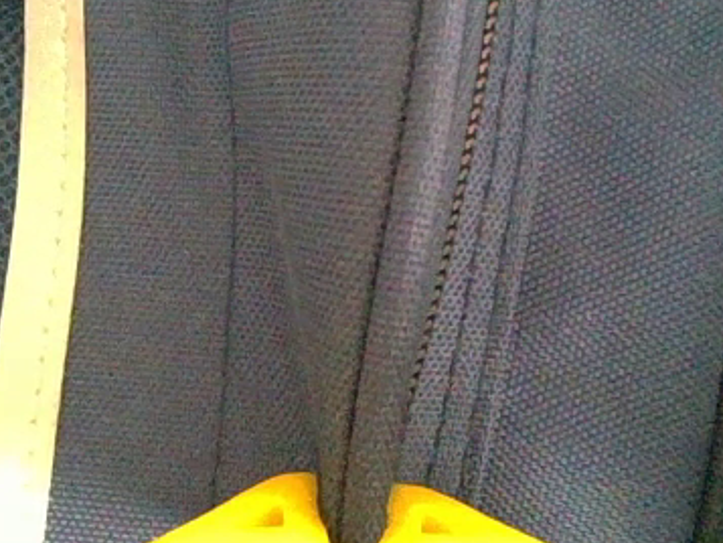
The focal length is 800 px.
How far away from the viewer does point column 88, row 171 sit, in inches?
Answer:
4.4in.
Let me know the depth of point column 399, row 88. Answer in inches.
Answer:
Around 3.2in.
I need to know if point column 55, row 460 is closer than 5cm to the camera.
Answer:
No
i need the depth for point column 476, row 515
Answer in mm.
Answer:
Depth: 83mm.
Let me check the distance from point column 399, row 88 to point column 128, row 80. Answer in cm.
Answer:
Somewhere around 4.9cm.
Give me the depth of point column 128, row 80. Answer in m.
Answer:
0.112m from the camera.
